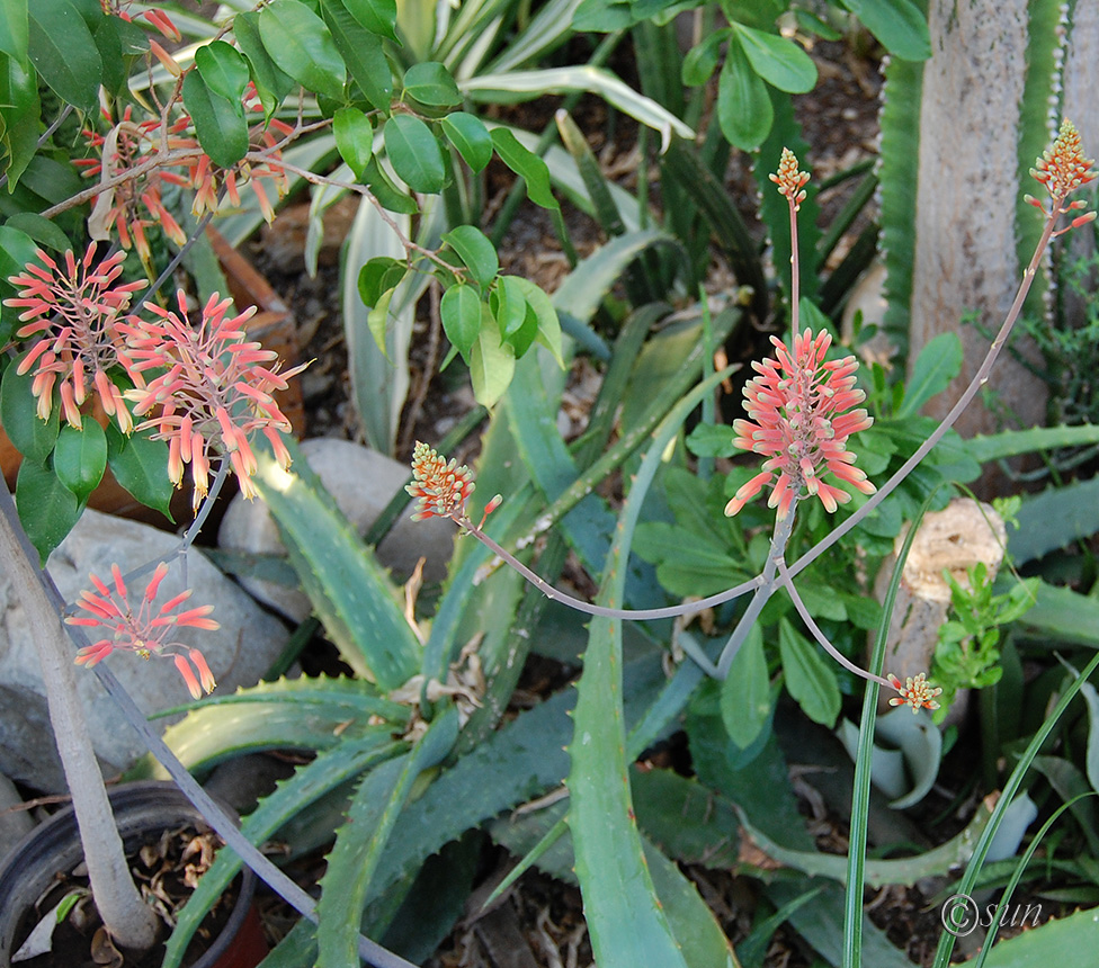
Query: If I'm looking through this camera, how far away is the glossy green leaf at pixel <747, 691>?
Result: 100.6 cm
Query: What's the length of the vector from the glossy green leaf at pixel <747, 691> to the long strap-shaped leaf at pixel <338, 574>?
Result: 30.4 cm
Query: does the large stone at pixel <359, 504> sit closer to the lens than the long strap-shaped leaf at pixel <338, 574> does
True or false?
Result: false
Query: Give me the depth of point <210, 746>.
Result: 105.2 cm
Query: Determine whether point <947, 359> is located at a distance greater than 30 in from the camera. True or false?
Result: true
